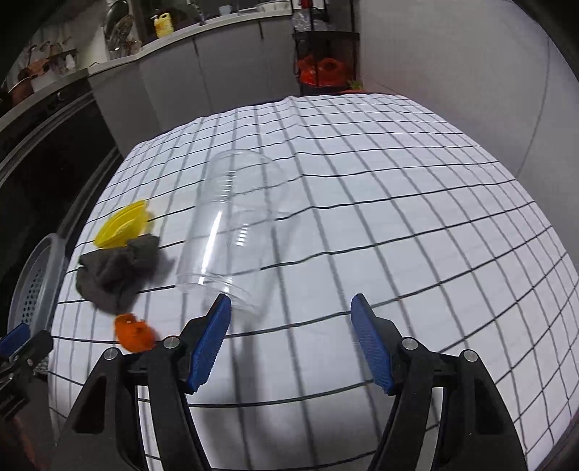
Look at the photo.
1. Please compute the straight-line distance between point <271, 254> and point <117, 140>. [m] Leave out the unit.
1.000
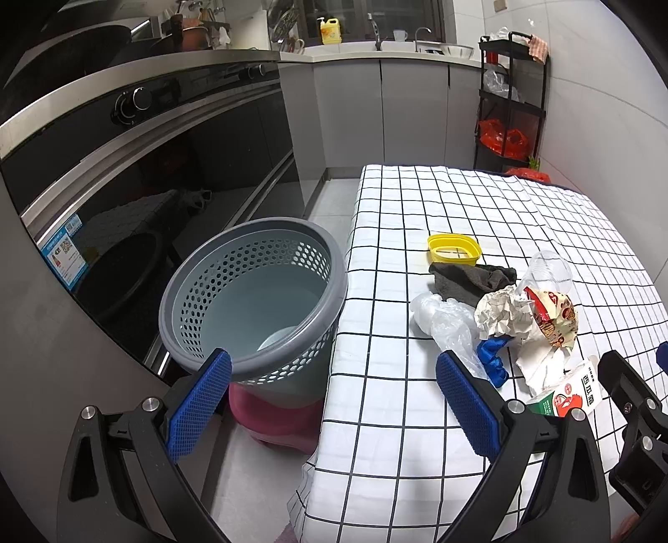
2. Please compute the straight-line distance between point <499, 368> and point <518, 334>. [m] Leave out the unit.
0.039
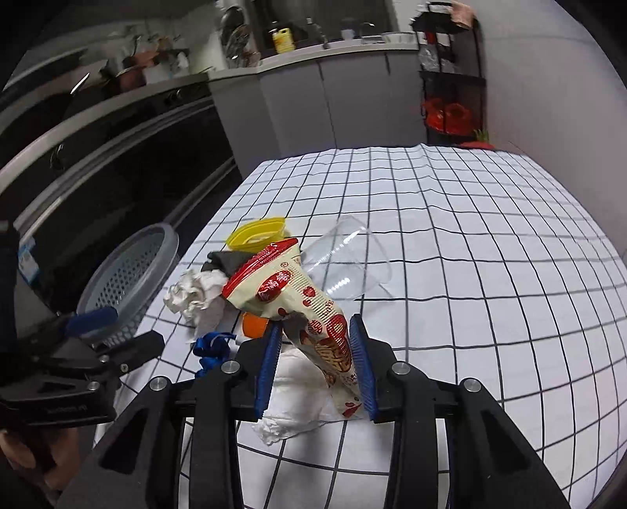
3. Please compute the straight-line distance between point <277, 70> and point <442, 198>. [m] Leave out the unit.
1.278
